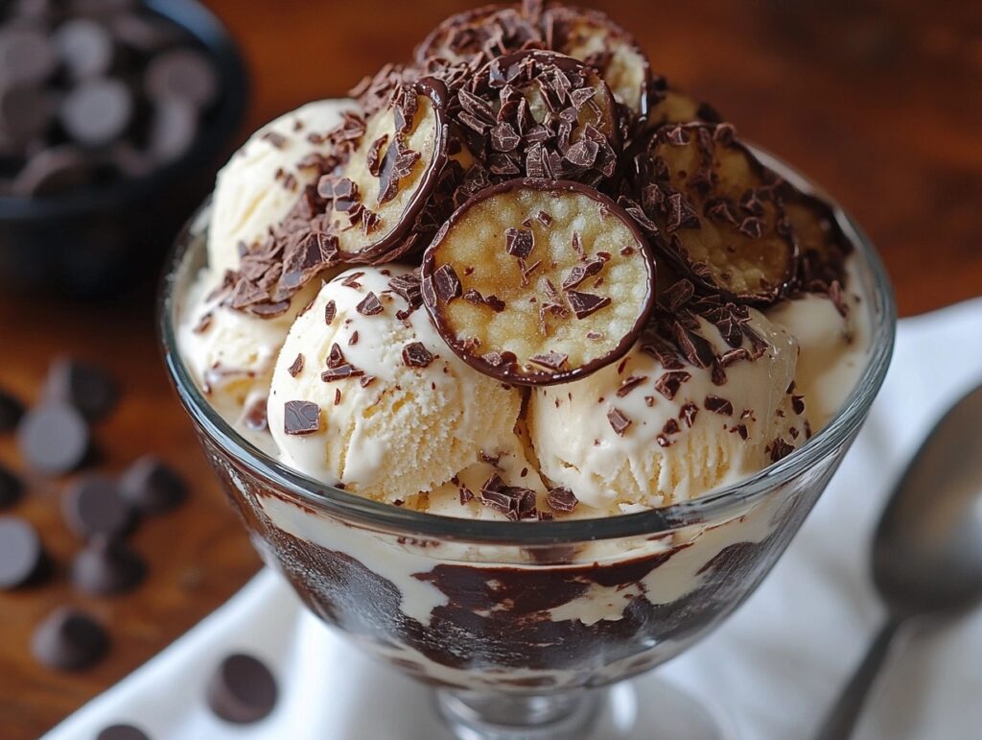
> How big is the vanilla ice cream scoop at column 669, row 421 along its longest side (mm)? Digits only.
39
> What is the depth value of the vanilla ice cream scoop at column 669, row 421 (mm)? Digits only.
252
